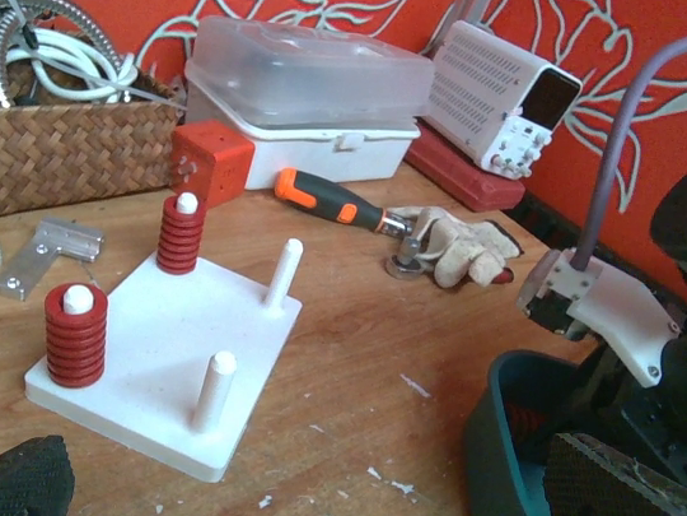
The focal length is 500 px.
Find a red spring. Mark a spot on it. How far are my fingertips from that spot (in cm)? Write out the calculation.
Where the fingertips would meet: pixel (307, 459), depth ≈ 9.5 cm
Red spring: pixel (75, 336), depth ≈ 24.6 cm
Ahead = object depth - fingertip depth = 24.6 - 9.5 = 15.1 cm
Right of the fingertips ≈ -11.4 cm
Down from the fingertips ≈ -0.8 cm
Straight-line distance = sqrt(ahead^2 + right^2 + down^2) = sqrt(15.1^2 + (-11.4)^2 + (-0.8)^2) = 18.9 cm
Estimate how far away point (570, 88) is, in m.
0.62
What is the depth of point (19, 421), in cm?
26.3
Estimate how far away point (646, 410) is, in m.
0.24
